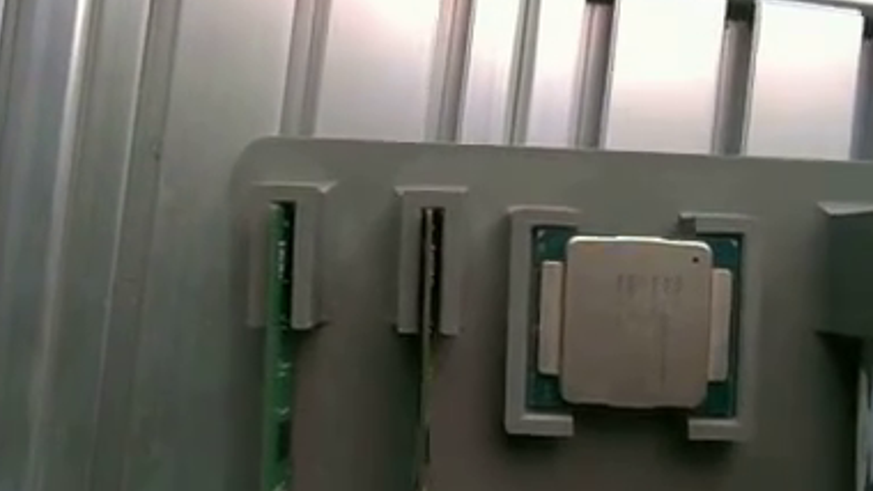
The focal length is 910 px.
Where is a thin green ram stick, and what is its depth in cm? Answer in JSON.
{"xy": [274, 478], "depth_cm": 21.9}
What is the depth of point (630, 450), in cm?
24.2
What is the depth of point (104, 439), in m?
0.245
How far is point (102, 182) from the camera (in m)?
0.247
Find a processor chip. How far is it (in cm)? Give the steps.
Position in the image: (637, 292)
Edges: (636, 237), (636, 407)
Apparent span = 407 − 237 = 170 px
True span ≈ 4.3 cm
Depth = focal length × true span ÷ apparent span = 910 × 4.3 ÷ 170 = 23.0 cm
